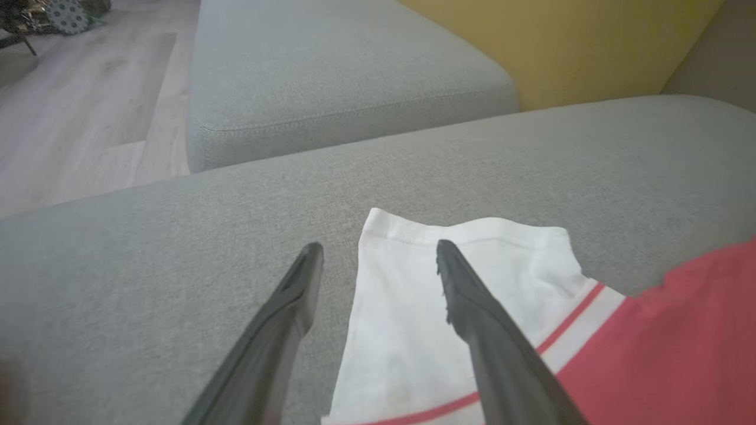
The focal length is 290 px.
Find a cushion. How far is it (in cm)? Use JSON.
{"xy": [323, 72], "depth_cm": 43.6}
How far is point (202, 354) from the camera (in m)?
0.15
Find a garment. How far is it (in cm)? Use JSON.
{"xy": [647, 355], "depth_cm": 14.2}
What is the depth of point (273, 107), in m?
0.40
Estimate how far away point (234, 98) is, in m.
0.40
